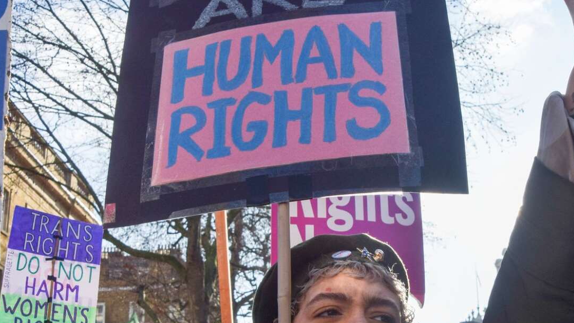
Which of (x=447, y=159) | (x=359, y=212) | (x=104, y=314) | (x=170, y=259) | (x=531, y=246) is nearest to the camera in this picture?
(x=531, y=246)

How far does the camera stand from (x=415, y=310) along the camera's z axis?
6.99 ft

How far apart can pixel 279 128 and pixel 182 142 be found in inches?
11.9

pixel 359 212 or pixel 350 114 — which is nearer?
pixel 350 114

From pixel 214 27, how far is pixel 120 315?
1468 inches

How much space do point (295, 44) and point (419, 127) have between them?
0.48 metres

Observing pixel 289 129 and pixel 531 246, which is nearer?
pixel 531 246

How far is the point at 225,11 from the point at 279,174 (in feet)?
2.16

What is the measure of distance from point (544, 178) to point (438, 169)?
0.71m

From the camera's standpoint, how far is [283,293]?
6.28 feet

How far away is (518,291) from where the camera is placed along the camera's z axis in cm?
144

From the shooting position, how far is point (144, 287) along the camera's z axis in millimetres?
19261

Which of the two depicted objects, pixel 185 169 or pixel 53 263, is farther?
pixel 53 263

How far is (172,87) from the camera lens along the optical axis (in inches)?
99.6

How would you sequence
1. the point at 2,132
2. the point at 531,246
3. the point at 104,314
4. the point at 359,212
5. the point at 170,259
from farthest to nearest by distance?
the point at 104,314, the point at 170,259, the point at 359,212, the point at 2,132, the point at 531,246

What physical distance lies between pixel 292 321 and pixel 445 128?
69 cm

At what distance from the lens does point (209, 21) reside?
103 inches

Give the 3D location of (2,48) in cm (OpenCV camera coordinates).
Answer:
(-105, -41, 307)

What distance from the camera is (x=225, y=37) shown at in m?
2.55

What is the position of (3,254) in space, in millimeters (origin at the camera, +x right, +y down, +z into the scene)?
(-8529, 2819, 24916)

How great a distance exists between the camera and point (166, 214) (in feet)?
7.75

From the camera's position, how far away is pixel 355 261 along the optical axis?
6.33ft

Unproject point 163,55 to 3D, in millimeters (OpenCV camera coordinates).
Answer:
(-388, -334, 2597)
